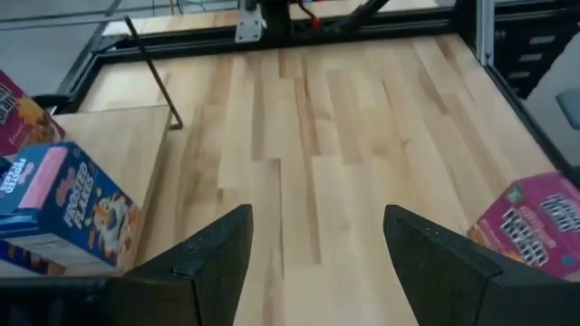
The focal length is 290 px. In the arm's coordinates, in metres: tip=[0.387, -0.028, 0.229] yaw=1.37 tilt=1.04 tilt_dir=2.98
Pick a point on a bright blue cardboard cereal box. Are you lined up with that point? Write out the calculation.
Bright blue cardboard cereal box: at (69, 215)
Going straight down, the gripper lands: below the image
Gap right in the image ≈ -0.188 m
Gap up in the image ≈ 0.058 m
Image right, in the arm's axes = (cos(yaw), sin(yaw)) = (cos(1.37), sin(1.37)) = (0.199, 0.980)
Image up, in the arm's axes = (-sin(yaw), cos(yaw)) = (-0.980, 0.199)
Move = gap right * image right + gap up * image up = -0.188 * (0.199, 0.980) + 0.058 * (-0.980, 0.199) = (-0.094, -0.173) m
Target = tip + move = (0.387, -0.028) + (-0.094, -0.173) = (0.293, -0.201) m
Distance to move = sqrt((-0.094)^2 + (-0.173)^2) = 0.197 m
Lined up (within 0.02 m)? 0.197 >= 0.02, so no
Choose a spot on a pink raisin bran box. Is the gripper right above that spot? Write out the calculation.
Pink raisin bran box: at (526, 227)
Going straight down, the gripper lands: below the image
Gap right in the image ≈ 0.173 m
Gap up in the image ≈ 0.057 m
Image right, in the arm's axes = (cos(yaw), sin(yaw)) = (cos(1.37), sin(1.37)) = (0.199, 0.980)
Image up, in the arm's axes = (-sin(yaw), cos(yaw)) = (-0.980, 0.199)
Move = gap right * image right + gap up * image up = 0.173 * (0.199, 0.980) + 0.057 * (-0.980, 0.199) = (-0.021, 0.181) m
Target = tip + move = (0.387, -0.028) + (-0.021, 0.181) = (0.366, 0.153) m
Distance to move = sqrt((-0.021)^2 + 0.181^2) = 0.182 m
Lined up (within 0.02 m)? 0.182 >= 0.02, so no
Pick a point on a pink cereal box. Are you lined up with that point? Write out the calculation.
Pink cereal box: at (29, 127)
Going straight down, the gripper lands: below the image
Gap right in the image ≈ -0.346 m
Gap up in the image ≈ 0.211 m
Image right, in the arm's axes = (cos(yaw), sin(yaw)) = (cos(1.37), sin(1.37)) = (0.199, 0.980)
Image up, in the arm's axes = (-sin(yaw), cos(yaw)) = (-0.980, 0.199)
Move = gap right * image right + gap up * image up = -0.346 * (0.199, 0.980) + 0.211 * (-0.980, 0.199) = (-0.276, -0.297) m
Target = tip + move = (0.387, -0.028) + (-0.276, -0.297) = (0.111, -0.325) m
Distance to move = sqrt((-0.276)^2 + (-0.297)^2) = 0.405 m
Lined up (within 0.02 m)? 0.405 >= 0.02, so no
